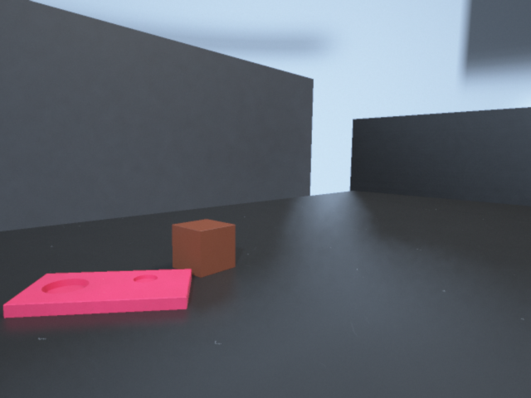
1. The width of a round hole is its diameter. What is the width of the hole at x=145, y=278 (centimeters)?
2 cm
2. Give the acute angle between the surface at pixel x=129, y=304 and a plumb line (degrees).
0°
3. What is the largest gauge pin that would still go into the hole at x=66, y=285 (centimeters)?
3 cm
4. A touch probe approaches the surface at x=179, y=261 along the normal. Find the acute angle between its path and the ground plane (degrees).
0°
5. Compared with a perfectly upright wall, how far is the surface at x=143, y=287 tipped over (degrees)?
86°
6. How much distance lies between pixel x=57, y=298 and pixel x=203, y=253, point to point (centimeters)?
11 cm
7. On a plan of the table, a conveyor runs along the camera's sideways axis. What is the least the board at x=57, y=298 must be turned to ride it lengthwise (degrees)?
9°
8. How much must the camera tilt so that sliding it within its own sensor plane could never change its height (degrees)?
83°
